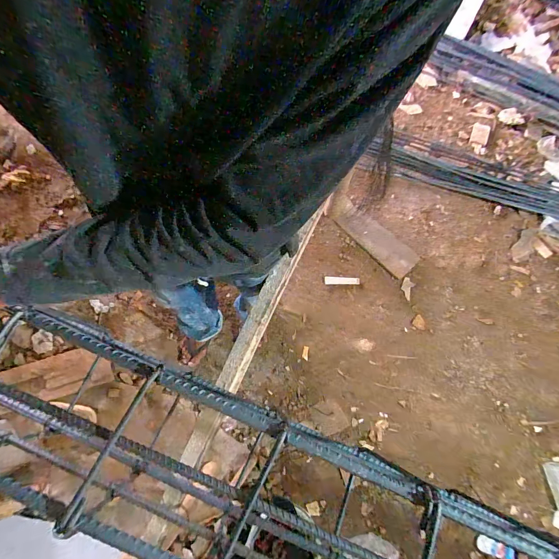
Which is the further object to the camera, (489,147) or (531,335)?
(489,147)

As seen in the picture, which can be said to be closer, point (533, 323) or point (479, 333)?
point (533, 323)

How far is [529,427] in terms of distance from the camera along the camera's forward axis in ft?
3.667

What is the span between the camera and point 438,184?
1.468 metres

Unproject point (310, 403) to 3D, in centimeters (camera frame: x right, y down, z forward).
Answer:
(12.5, 48.6, 121.8)

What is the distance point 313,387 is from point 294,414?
0.420 ft

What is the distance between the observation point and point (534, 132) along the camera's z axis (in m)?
1.483

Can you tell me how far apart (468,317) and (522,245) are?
359 mm

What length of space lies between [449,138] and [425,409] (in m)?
1.237

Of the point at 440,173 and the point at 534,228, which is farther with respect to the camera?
the point at 440,173

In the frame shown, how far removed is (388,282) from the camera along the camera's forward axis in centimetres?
127.4

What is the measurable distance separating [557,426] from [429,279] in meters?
0.688

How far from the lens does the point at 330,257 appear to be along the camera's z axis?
4.511 ft

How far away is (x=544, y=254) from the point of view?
1.362 meters

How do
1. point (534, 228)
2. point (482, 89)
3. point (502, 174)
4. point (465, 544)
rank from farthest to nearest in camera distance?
point (482, 89) → point (502, 174) → point (534, 228) → point (465, 544)

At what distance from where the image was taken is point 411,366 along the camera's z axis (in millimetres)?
1233

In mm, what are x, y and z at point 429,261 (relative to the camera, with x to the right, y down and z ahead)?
(627, -72, 1324)

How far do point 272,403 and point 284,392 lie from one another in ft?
0.200

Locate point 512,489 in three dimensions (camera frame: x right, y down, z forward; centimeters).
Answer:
(84.4, 75.9, 111.0)

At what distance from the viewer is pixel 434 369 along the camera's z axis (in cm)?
118.5

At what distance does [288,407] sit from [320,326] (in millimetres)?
344

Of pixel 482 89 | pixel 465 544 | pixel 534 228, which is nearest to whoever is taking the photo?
pixel 465 544

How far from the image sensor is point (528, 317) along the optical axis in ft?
3.671
